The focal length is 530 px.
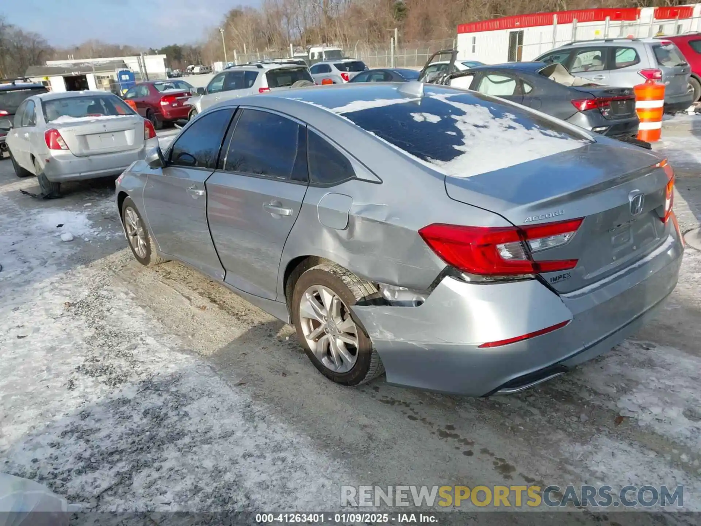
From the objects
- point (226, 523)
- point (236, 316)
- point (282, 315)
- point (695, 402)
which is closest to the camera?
point (226, 523)

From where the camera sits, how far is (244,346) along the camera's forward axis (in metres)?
3.86

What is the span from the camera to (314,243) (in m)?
3.06

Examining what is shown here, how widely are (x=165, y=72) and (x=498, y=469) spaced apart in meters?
62.7

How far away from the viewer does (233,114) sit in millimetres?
3922

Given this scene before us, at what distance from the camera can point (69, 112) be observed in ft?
29.3

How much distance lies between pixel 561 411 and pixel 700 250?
9.80 feet

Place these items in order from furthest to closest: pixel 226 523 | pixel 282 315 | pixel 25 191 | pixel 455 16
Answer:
pixel 455 16
pixel 25 191
pixel 282 315
pixel 226 523

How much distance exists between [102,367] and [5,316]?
1582mm

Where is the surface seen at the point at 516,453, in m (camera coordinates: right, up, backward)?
(0.83, -0.96, -2.66)

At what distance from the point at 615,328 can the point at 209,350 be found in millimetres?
2644

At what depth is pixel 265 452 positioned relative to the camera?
109 inches

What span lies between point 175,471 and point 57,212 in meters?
6.64

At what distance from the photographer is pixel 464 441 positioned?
9.12ft

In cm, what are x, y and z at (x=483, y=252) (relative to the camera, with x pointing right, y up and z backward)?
(59, 5, -234)

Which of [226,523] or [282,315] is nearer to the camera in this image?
[226,523]

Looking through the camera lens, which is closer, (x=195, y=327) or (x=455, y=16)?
(x=195, y=327)

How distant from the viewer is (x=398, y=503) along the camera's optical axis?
8.00ft

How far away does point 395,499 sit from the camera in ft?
8.06

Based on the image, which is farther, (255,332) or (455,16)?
(455,16)

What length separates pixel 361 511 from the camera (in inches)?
94.7

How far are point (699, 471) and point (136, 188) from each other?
191 inches

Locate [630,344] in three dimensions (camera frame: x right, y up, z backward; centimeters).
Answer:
(185, -54, -351)
